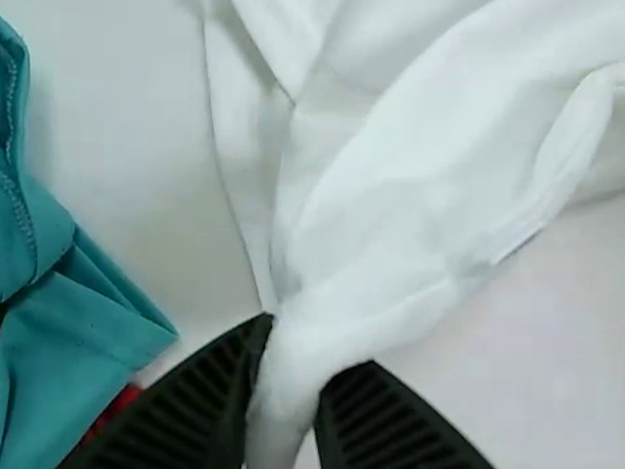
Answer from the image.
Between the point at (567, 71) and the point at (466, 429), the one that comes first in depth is the point at (567, 71).
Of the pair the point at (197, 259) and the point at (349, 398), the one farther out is the point at (197, 259).
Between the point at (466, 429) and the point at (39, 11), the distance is 0.221 meters.
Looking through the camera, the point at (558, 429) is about 0.230 meters away.
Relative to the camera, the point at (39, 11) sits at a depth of 0.219 meters.
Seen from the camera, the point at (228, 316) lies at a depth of 0.237 meters.
